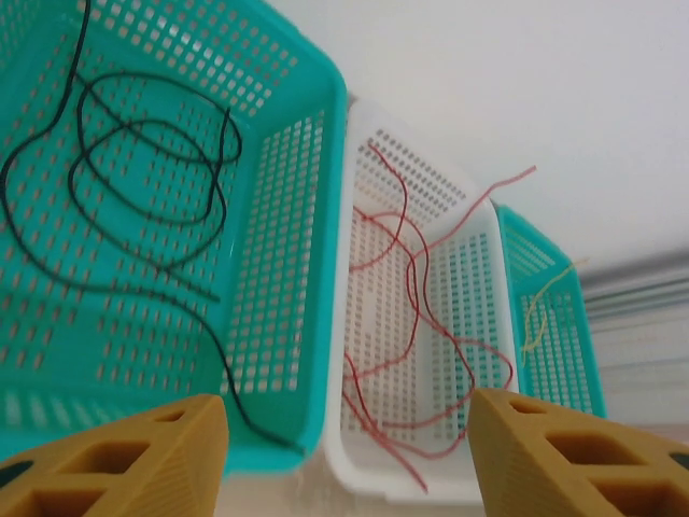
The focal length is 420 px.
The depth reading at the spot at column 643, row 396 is seventy-six centimetres.
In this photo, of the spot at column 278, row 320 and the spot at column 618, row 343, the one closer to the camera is the spot at column 278, row 320.
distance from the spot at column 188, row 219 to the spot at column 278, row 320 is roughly twelve centimetres
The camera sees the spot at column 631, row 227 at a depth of seventy-five centimetres.
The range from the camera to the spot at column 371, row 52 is fifty centimetres.
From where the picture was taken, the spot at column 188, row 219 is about thirty-six centimetres away.
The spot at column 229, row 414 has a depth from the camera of twenty-nine centimetres.
